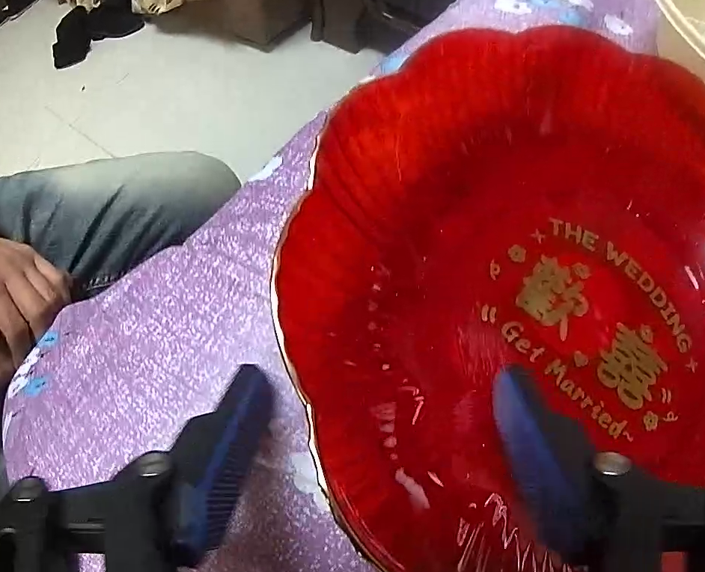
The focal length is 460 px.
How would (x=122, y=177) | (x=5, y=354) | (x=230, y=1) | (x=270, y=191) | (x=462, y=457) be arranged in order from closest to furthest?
(x=462, y=457) < (x=270, y=191) < (x=5, y=354) < (x=122, y=177) < (x=230, y=1)

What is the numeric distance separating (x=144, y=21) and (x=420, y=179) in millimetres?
1804

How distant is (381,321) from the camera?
0.13m

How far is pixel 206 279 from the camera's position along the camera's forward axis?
0.478ft

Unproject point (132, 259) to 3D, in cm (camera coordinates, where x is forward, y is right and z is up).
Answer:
(40.0, -20.7, 2.2)

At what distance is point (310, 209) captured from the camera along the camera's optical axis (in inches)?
4.53

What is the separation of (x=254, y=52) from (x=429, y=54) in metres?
1.40

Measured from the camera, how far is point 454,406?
12.7 cm

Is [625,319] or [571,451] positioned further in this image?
[625,319]

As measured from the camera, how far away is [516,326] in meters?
0.14

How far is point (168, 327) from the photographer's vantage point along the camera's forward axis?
0.14 metres

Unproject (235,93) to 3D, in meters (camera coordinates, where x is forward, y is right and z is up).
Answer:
(1.252, -0.354, 0.564)

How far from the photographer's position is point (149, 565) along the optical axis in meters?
0.06

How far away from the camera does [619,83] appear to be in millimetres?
148

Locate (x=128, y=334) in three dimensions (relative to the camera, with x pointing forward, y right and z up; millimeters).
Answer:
(140, -74, -17)

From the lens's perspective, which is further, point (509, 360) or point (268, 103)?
point (268, 103)

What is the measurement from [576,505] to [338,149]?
0.10 metres

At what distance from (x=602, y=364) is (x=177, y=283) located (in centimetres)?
14.4

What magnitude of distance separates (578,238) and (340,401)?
4.32 inches

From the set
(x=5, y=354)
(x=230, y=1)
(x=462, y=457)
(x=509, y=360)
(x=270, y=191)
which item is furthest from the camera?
(x=230, y=1)

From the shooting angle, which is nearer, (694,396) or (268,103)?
(694,396)

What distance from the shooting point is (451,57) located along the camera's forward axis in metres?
0.14

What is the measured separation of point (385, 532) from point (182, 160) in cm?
44.7
